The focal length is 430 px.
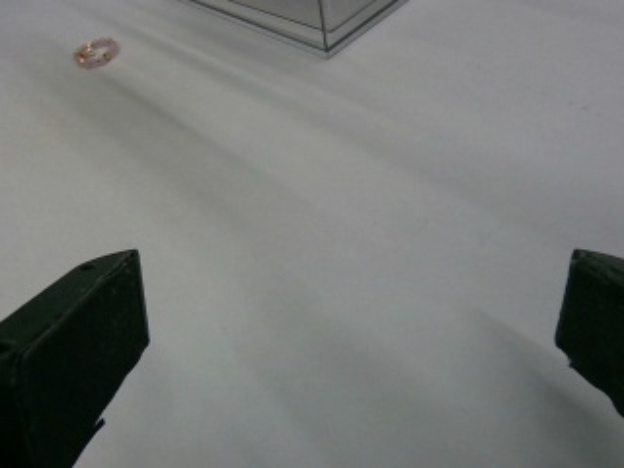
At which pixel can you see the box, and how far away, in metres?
(318, 20), 0.231 metres

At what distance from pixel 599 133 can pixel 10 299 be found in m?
0.22

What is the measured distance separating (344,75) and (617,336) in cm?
16.1

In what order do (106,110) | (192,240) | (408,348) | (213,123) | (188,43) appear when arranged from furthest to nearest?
(188,43) → (106,110) → (213,123) → (192,240) → (408,348)

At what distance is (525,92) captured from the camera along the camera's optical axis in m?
0.17

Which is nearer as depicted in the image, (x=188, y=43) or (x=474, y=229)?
(x=474, y=229)

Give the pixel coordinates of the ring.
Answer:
(96,51)

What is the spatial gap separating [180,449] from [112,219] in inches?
3.75

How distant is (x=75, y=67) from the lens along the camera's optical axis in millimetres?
249

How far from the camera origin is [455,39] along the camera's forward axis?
0.662 ft

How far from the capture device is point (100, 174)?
0.18 metres

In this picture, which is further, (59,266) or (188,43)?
(188,43)

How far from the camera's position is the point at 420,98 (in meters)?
0.18

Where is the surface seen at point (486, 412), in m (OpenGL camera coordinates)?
(0.043, -0.044, -0.104)

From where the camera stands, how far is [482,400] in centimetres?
10.6

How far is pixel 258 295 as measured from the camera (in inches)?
5.33

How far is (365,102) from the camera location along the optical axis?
0.18 meters

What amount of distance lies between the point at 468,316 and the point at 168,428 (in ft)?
0.29

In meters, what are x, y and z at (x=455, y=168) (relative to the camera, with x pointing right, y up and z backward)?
(0.052, 0.024, -0.153)
